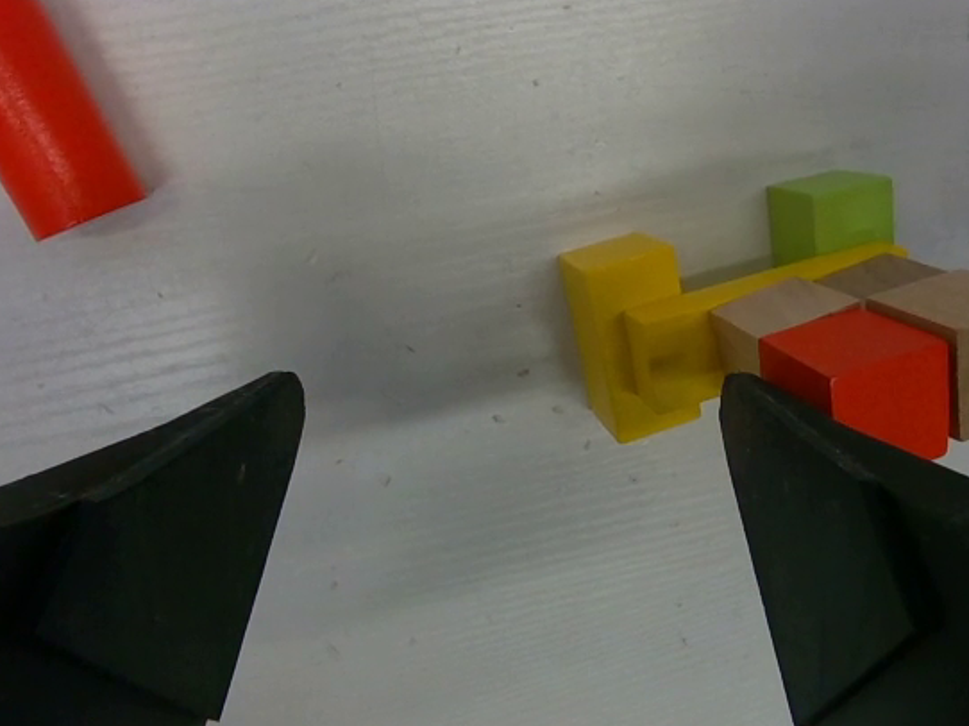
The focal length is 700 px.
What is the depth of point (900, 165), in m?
0.223
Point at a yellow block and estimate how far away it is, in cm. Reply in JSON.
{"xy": [621, 274], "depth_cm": 17.7}
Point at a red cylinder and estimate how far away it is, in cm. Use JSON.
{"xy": [27, 109], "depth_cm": 14.2}
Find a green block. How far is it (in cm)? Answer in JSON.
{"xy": [823, 213], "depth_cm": 18.9}
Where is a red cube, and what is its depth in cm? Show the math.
Location: (862, 365)
Edges: (775, 335), (949, 404)
Size in the image = √((949 - 775)² + (404 - 335)²) = 187 px
True size ≈ 3.6 cm
Depth = focal length × true size / size in the image = 700 × 3.6 / 187 = 13.5 cm
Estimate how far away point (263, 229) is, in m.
0.177
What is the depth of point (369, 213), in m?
0.183
